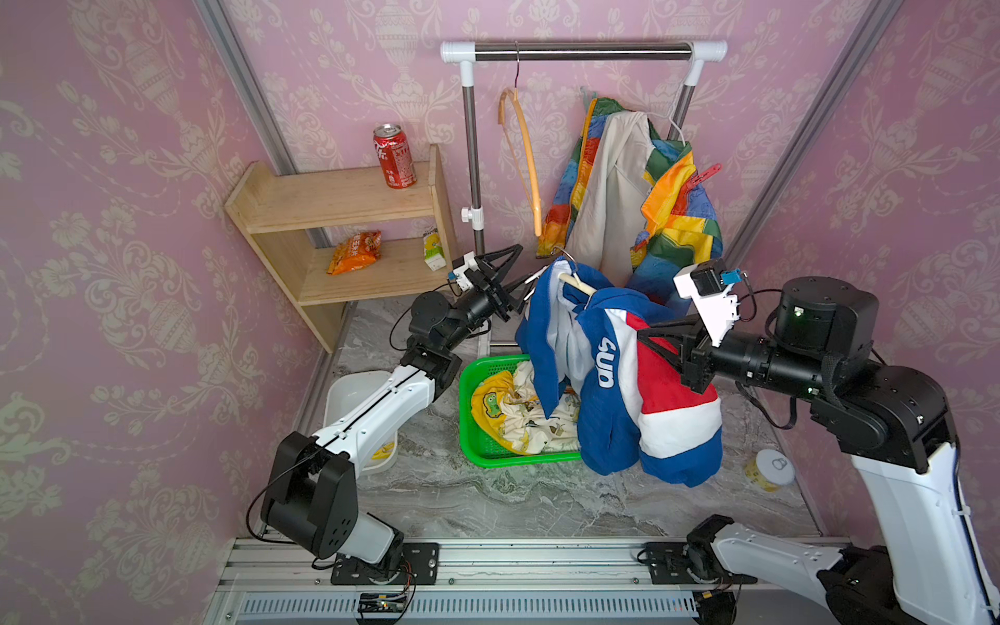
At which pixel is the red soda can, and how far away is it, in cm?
(397, 161), 76.8 cm
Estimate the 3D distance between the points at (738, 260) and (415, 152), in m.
0.95
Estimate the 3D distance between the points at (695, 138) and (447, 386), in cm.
79.5
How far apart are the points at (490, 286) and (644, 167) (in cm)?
39.7
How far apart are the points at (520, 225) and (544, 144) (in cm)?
23.5
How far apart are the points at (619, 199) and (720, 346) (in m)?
0.49
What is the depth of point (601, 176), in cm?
81.3
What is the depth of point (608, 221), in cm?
90.1
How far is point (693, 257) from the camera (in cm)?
71.3
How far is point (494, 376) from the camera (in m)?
0.96
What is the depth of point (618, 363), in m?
0.59
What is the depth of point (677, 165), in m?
0.68
